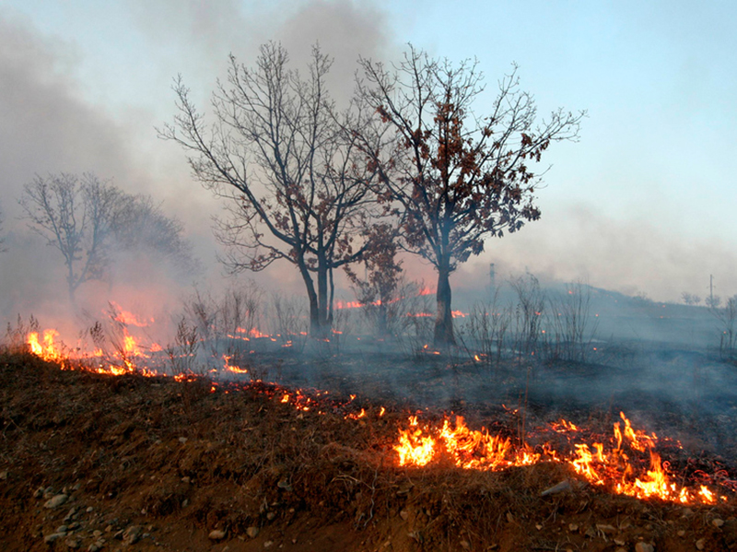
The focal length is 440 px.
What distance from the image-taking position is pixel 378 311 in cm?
1691

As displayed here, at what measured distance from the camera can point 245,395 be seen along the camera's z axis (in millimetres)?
6254

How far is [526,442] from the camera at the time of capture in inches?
190

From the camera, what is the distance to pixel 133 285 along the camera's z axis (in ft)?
98.8

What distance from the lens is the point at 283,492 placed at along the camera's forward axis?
3.90 m

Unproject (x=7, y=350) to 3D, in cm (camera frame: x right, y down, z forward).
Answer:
(-693, 143, 841)

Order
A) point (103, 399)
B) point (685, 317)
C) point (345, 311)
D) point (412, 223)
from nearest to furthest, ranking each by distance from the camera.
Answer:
point (103, 399) < point (412, 223) < point (345, 311) < point (685, 317)

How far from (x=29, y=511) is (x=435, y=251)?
9.41 metres

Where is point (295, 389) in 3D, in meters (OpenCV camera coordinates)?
(-1.23, 1.90, 7.34)

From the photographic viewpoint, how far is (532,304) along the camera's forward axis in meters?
9.29

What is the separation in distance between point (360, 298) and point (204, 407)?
11299mm

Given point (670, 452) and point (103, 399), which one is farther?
point (103, 399)

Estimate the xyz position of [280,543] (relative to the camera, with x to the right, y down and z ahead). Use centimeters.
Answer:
(-71, 215, 352)

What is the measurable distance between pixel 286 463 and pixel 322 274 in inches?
429

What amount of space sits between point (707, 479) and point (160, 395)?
251 inches

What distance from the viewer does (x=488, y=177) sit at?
1075 cm

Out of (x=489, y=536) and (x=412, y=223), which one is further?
(x=412, y=223)

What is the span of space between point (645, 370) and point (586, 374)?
1236 millimetres

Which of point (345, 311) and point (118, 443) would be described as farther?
point (345, 311)

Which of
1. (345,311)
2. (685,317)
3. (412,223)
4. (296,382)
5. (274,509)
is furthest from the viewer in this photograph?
(685,317)

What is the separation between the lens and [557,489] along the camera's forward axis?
3.40 m

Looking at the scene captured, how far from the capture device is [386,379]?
810cm

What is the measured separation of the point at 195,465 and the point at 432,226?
8492 mm
